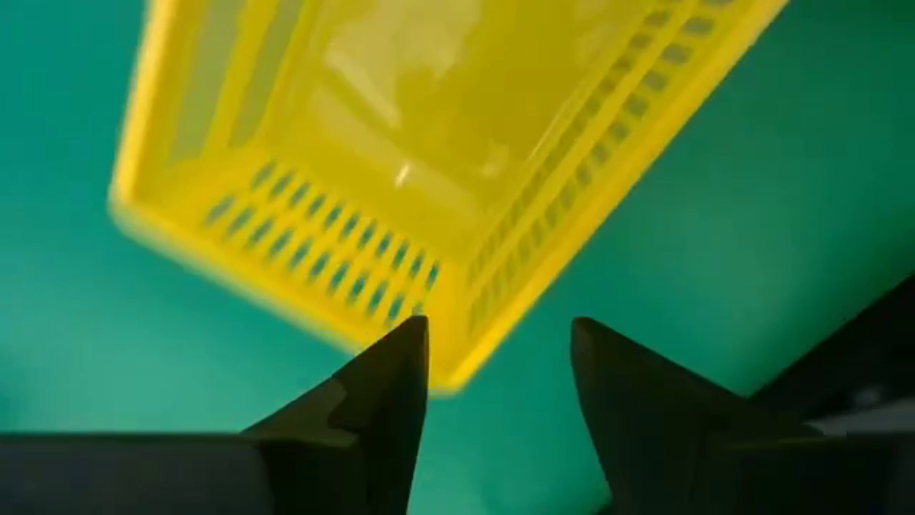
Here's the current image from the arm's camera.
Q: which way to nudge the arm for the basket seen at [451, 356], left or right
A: left
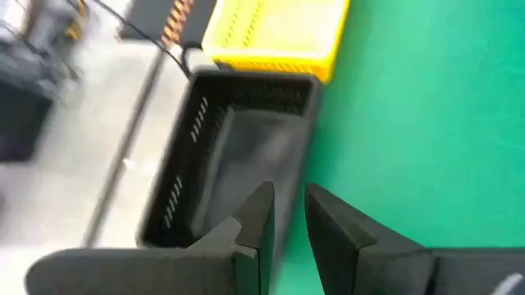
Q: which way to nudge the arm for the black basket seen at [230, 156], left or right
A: left
